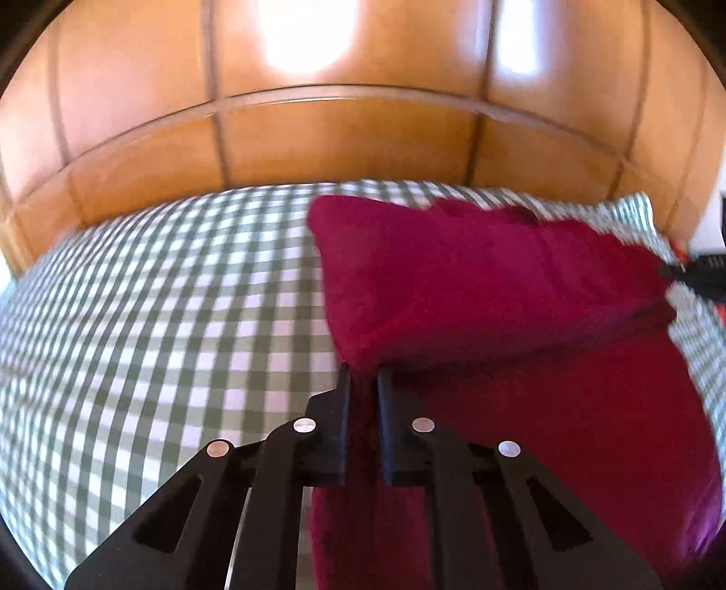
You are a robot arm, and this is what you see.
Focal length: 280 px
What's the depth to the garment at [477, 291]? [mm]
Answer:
172 millimetres
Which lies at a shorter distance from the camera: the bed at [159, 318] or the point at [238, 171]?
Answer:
the bed at [159, 318]
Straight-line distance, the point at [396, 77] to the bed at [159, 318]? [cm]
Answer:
42.8 centimetres
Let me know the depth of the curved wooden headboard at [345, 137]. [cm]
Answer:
37.3 centimetres
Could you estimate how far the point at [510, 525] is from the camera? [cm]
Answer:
4.6 centimetres
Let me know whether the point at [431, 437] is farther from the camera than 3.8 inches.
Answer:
no
